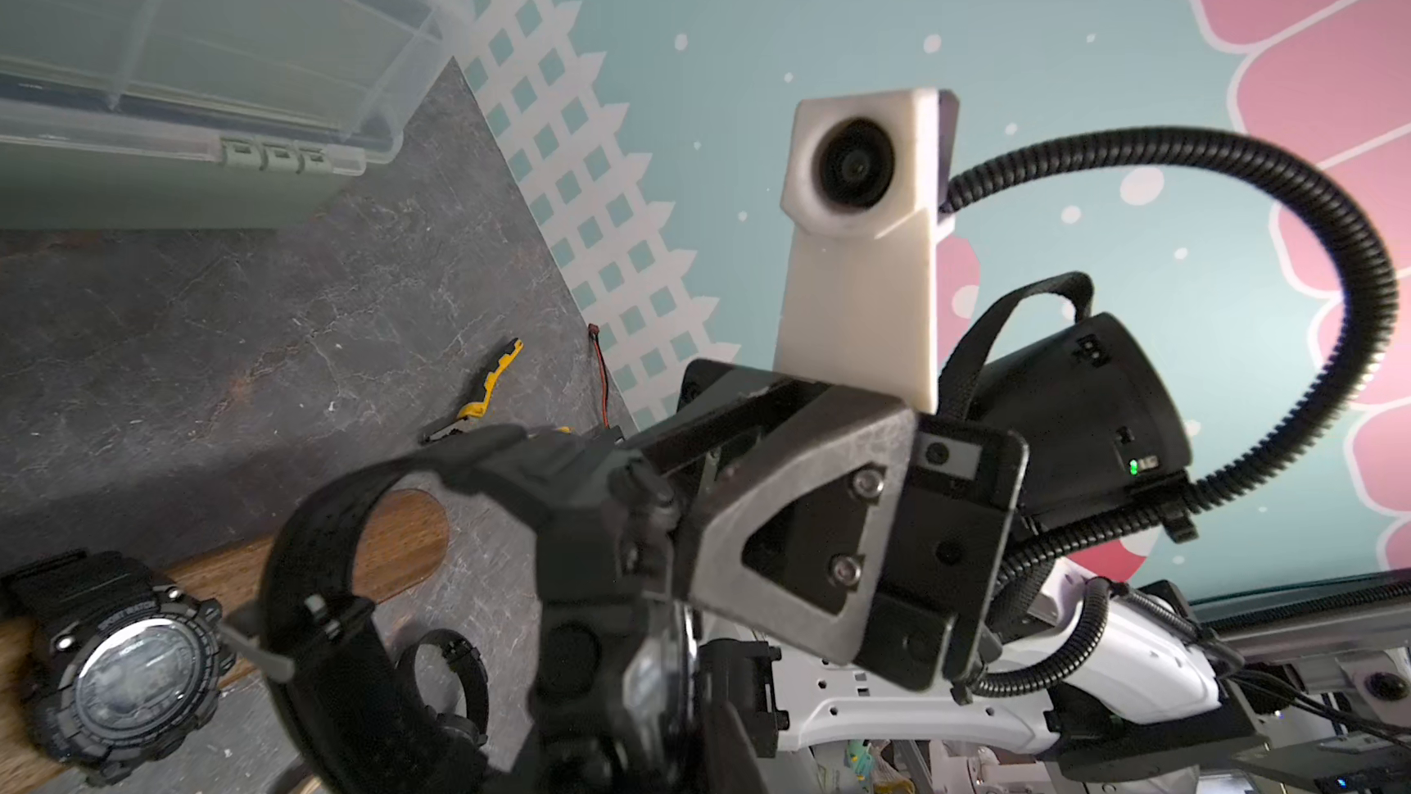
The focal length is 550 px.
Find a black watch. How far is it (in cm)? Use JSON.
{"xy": [128, 664], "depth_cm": 17.7}
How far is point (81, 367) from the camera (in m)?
0.27
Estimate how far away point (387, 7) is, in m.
0.26
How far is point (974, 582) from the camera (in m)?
0.15
